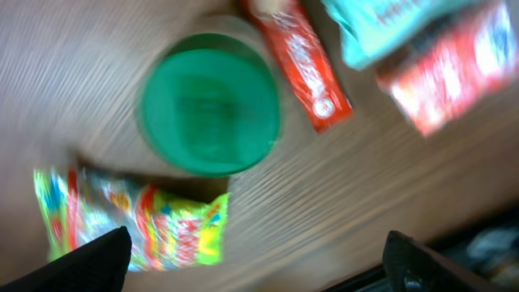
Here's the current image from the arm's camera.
Need to align with the container at (229, 83): what's my horizontal and vertical correction? I need it in mm. Tell me briefly.
Roughly 20 millimeters left and 33 millimeters up.

how far ahead along the gripper direction is the container at (229, 83)
I need it in mm. Tell me briefly.
Estimated 115 millimeters.

